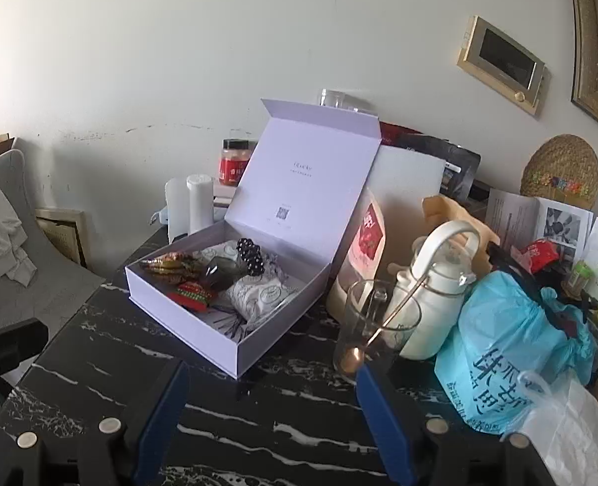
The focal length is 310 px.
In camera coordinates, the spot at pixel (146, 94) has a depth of 68.2 centimetres.
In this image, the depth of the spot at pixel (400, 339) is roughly 29.9 centimetres.
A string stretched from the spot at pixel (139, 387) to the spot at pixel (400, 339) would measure 30.4 centimetres.
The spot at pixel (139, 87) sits 67.2 centimetres from the camera.
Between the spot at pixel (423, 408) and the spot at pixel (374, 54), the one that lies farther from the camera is the spot at pixel (374, 54).
